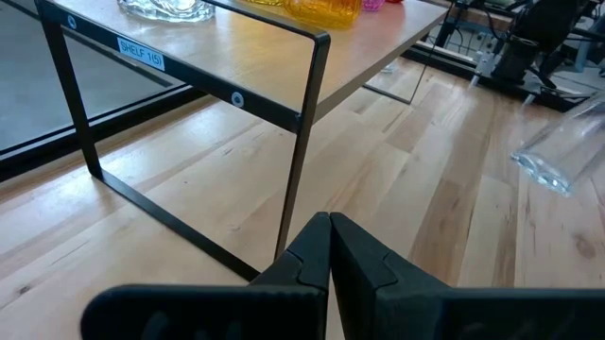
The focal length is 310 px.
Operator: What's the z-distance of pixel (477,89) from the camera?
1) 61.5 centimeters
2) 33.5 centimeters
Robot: 1
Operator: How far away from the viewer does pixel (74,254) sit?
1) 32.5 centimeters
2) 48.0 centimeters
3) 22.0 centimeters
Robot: 3
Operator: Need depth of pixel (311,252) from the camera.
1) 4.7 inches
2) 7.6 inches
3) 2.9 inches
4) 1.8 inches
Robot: 3
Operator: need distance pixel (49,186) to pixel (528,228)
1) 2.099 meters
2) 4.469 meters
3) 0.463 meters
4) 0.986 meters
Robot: 3
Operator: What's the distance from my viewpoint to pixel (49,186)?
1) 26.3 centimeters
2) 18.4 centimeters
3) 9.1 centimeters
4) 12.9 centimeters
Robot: 1
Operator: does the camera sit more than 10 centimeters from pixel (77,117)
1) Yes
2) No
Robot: 1
